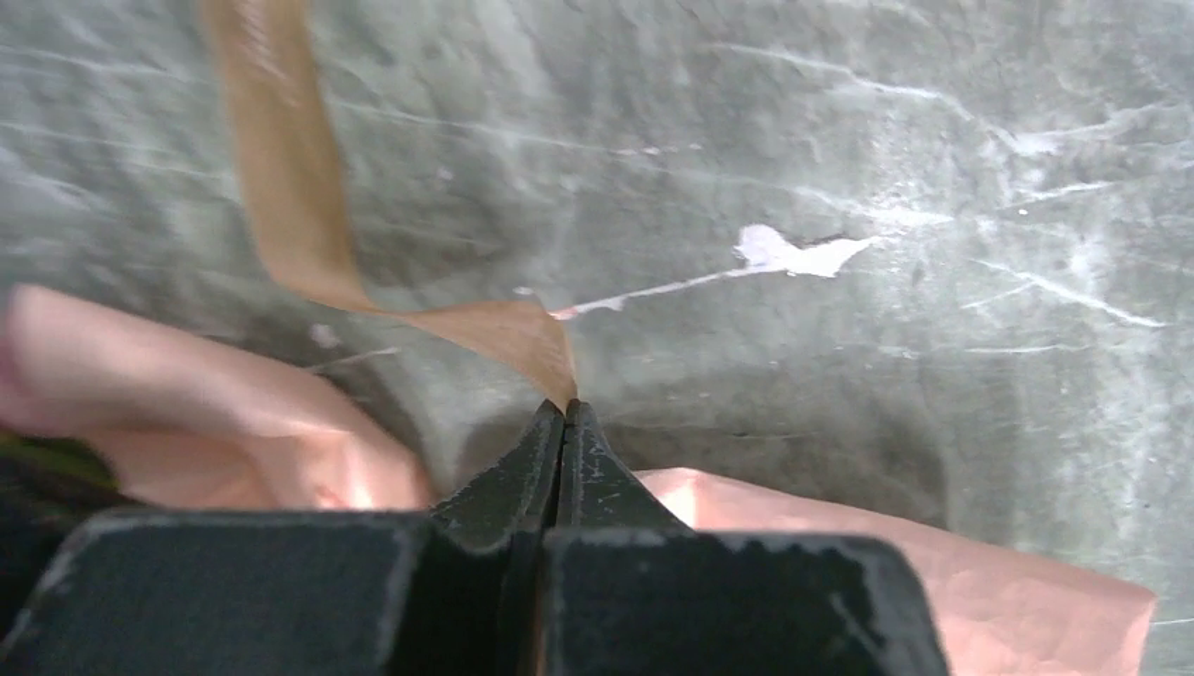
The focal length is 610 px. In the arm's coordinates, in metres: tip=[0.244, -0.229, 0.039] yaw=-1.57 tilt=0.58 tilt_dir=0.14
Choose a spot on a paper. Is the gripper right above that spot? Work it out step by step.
Paper: pixel (1038, 618)
Where the gripper would land: (583, 374)
Offset right in the picture ≈ 0.123 m
Offset up in the picture ≈ -0.054 m
Picture right, in the arm's axes = (cos(yaw), sin(yaw)) = (cos(-1.57), sin(-1.57)) = (0.001, -1.000)
Picture up, in the arm's axes = (-sin(yaw), cos(yaw)) = (1.000, 0.001)
Move = offset right × picture right + offset up × picture up = 0.123 × (0.001, -1.000) + (-0.054) × (1.000, 0.001) = (-0.054, -0.123) m
Target = tip + move = (0.244, -0.229) + (-0.054, -0.123) = (0.190, -0.352) m
Length of the move = √((-0.054)² + (-0.123)²) = 0.134 m
Lined up (within 0.02 m)? 0.134 ≥ 0.02, so no
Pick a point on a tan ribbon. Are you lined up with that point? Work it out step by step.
Tan ribbon: pixel (287, 154)
Where the gripper would land: (583, 374)
Offset right in the picture ≈ -0.078 m
Offset up in the picture ≈ 0.060 m
Picture right, in the arm's axes = (cos(yaw), sin(yaw)) = (cos(-1.57), sin(-1.57)) = (0.001, -1.000)
Picture up, in the arm's axes = (-sin(yaw), cos(yaw)) = (1.000, 0.001)
Move = offset right × picture right + offset up × picture up = -0.078 × (0.001, -1.000) + 0.060 × (1.000, 0.001) = (0.060, 0.078) m
Target = tip + move = (0.244, -0.229) + (0.060, 0.078) = (0.304, -0.151) m
Length of the move = √(0.060² + 0.078²) = 0.098 m
Lined up (within 0.02 m)? 0.098 ≥ 0.02, so no
